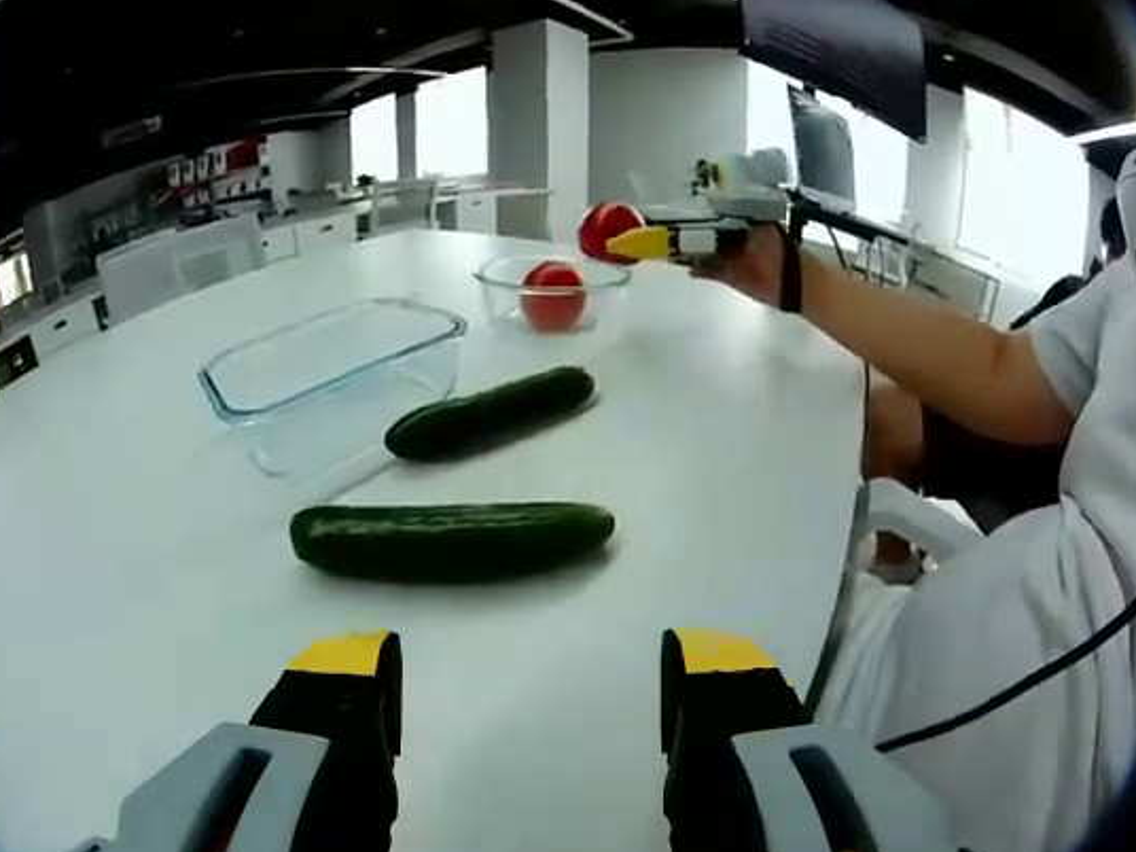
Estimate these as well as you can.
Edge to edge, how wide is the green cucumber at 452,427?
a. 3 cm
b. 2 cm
a
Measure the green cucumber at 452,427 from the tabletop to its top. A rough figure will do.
3 cm
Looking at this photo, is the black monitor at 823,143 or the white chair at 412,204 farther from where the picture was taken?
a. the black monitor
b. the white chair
b
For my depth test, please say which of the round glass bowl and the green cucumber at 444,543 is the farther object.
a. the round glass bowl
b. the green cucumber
a
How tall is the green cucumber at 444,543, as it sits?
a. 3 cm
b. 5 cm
a
